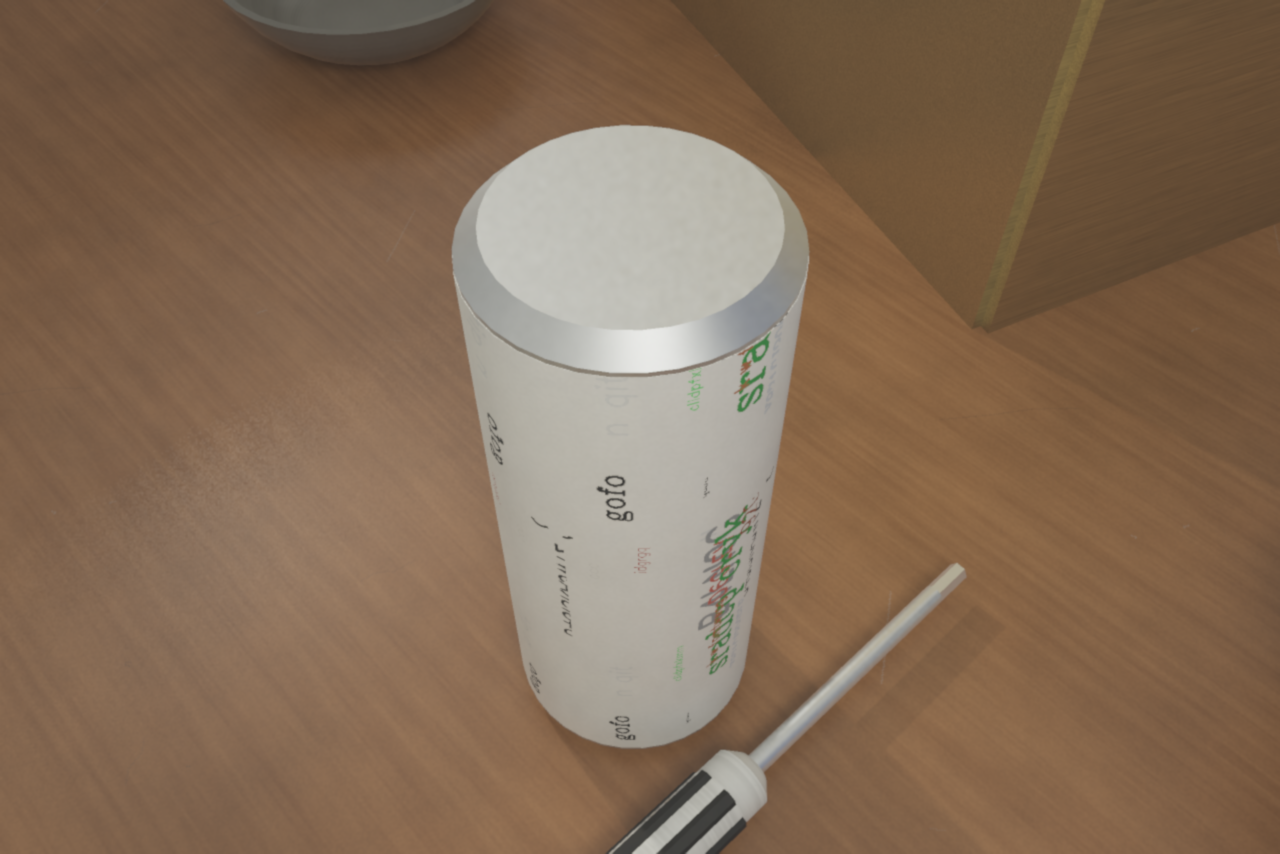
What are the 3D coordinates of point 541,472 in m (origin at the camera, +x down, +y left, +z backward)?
(0.007, 0.015, -0.173)

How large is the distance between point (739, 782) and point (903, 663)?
5.6 cm

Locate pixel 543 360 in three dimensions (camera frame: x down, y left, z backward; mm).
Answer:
(-9, 13, -151)

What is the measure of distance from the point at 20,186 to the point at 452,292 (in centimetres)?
16.0

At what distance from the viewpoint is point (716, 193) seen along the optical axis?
16.6 cm

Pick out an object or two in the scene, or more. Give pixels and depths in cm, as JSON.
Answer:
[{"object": "can", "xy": [631, 413], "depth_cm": 15.5}]

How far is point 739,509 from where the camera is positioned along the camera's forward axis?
186mm

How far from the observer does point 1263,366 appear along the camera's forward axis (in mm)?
324

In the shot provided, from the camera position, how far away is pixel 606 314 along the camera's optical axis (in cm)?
15.0

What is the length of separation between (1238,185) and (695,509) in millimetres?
248

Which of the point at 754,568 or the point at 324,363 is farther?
the point at 324,363

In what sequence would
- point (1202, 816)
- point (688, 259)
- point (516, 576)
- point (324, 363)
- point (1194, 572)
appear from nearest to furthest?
1. point (688, 259)
2. point (516, 576)
3. point (1202, 816)
4. point (1194, 572)
5. point (324, 363)

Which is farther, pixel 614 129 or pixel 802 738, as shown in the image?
pixel 802 738

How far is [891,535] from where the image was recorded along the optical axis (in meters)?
0.287

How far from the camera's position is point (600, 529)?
17.9cm

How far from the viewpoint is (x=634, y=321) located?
0.149 metres

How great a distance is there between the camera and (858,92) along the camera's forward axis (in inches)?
13.61

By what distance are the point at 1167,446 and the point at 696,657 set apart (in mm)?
164
